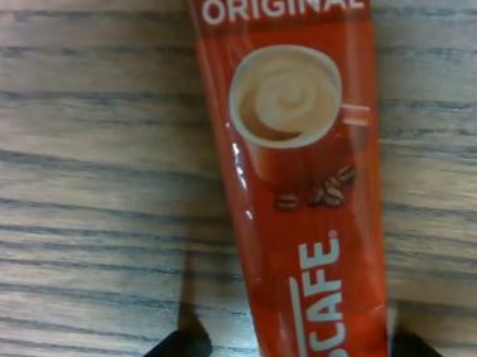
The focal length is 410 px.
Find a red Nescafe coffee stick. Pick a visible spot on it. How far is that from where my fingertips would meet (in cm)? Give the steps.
Where the fingertips would meet: at (297, 353), depth ~ 9.5 cm
Red Nescafe coffee stick: at (304, 192), depth ~ 7.1 cm
Ahead = object depth - fingertip depth = 7.1 - 9.5 = -2.4 cm
Right of the fingertips ~ 0.1 cm
Down from the fingertips ~ -3.7 cm
Straight-line distance = sqrt(ahead**2 + right**2 + down**2) = sqrt((-2.4)**2 + 0.1**2 + (-3.7)**2) = 4.4 cm
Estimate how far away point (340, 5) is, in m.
0.063
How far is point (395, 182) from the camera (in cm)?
8.3
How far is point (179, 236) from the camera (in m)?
0.087
